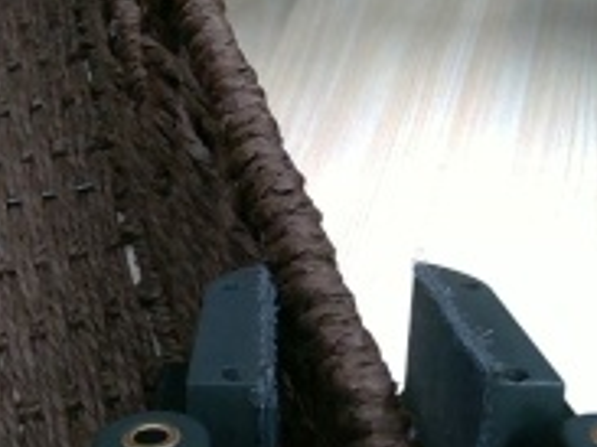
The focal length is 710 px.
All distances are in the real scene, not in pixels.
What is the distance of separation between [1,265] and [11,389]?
42 mm

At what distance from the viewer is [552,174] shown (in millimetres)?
297

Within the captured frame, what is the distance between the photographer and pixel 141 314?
0.692ft

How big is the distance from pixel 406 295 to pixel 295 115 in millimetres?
94

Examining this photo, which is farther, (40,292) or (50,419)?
(40,292)

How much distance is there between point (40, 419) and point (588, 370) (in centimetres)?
17.7

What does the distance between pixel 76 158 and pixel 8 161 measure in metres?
0.023

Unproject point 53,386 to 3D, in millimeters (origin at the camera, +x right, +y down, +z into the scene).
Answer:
(-70, 46, 197)

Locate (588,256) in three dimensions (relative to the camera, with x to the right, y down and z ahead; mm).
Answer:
(110, 13, 272)

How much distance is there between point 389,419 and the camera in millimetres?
92

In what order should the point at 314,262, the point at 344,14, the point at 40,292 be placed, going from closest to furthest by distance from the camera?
the point at 314,262 < the point at 40,292 < the point at 344,14

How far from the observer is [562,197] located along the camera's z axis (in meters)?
0.289

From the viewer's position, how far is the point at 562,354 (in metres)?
0.243

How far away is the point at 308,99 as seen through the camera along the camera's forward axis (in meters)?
0.307

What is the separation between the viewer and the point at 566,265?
268mm

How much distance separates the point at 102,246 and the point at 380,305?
96 millimetres

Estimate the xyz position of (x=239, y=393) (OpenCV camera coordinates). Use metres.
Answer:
(-0.006, 0.018, 0.076)

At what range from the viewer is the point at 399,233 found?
0.877 ft

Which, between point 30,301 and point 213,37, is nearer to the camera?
point 213,37

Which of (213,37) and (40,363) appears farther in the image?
(40,363)

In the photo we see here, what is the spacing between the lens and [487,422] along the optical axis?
0.246 feet

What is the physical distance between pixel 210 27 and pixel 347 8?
19.3 cm

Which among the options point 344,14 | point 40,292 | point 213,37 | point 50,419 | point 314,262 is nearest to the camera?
point 314,262
